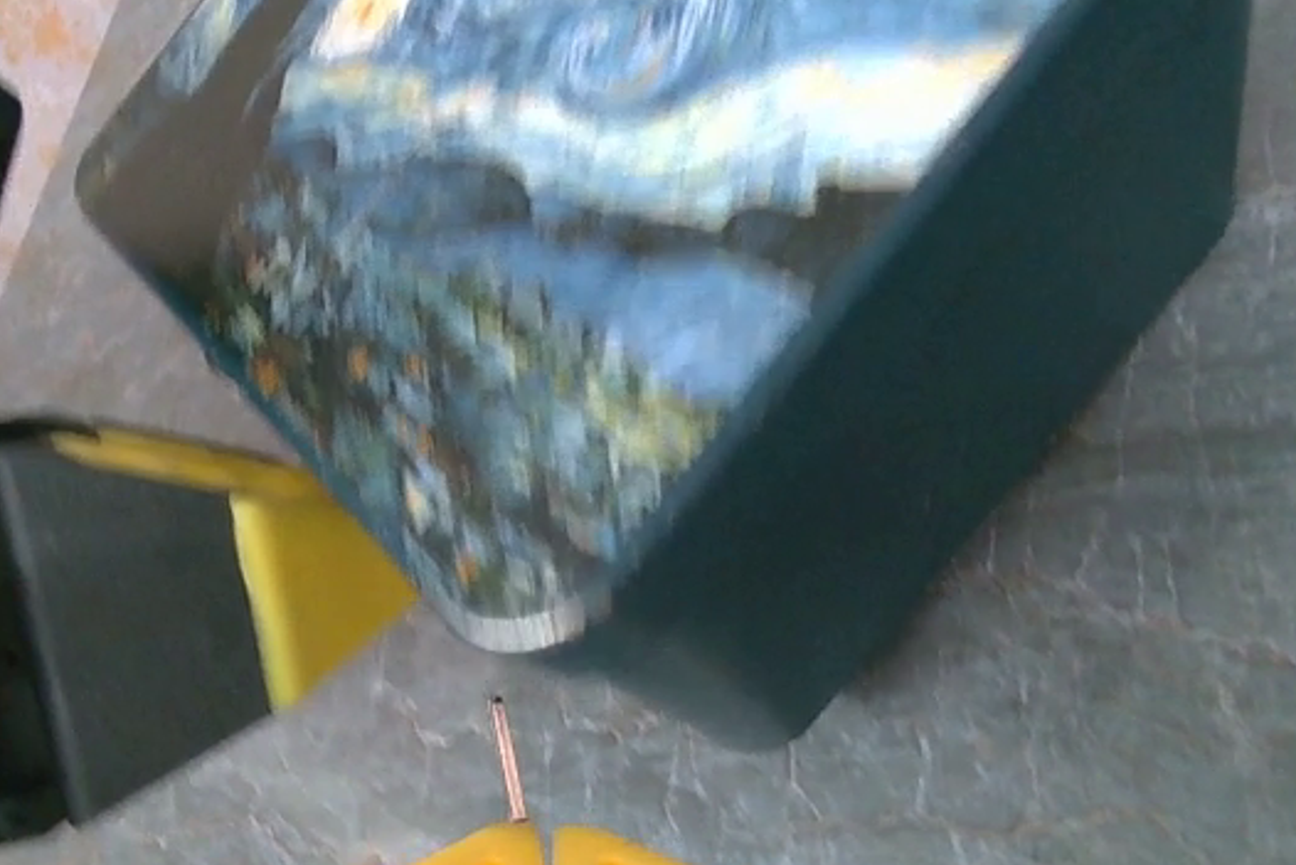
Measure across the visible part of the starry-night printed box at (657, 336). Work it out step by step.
Physical size ≈ 14.7 cm
Endpoints: (198, 336), (1137, 336)
Size in the image = 1137 - 198 = 939 px
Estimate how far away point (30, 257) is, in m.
0.575
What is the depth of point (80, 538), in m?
0.143
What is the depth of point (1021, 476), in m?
0.157
